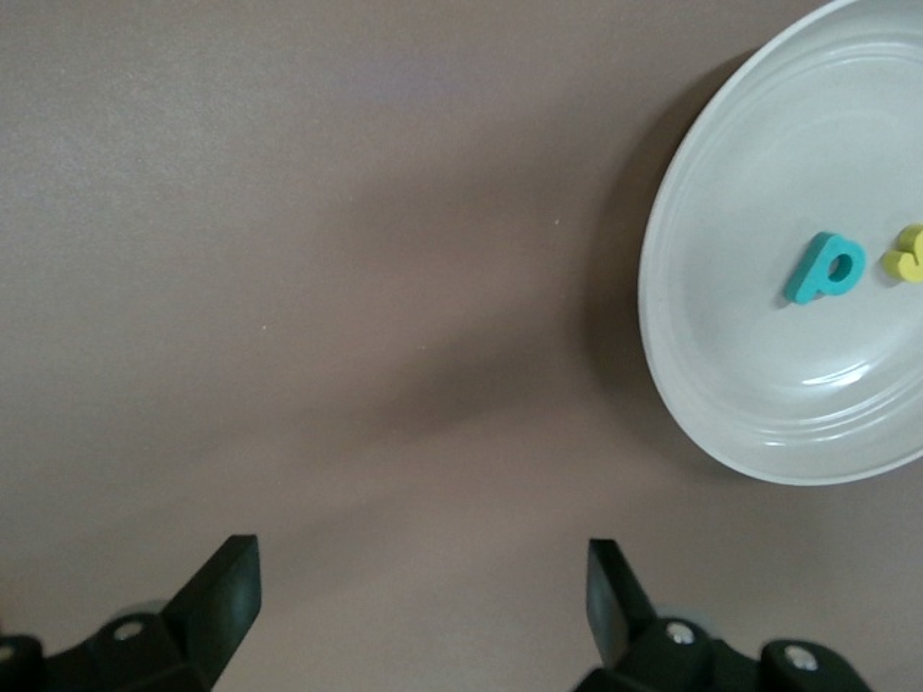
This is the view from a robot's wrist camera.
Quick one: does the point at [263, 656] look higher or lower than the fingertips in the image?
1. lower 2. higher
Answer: 1.
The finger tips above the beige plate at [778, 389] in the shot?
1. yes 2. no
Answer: 2.
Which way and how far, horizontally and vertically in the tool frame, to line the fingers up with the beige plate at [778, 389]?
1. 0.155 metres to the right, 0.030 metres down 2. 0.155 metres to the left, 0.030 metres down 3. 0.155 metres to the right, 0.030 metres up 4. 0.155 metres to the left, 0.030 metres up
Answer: 3.
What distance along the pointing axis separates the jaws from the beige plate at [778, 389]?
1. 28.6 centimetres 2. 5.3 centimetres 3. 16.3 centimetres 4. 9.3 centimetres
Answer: 4.
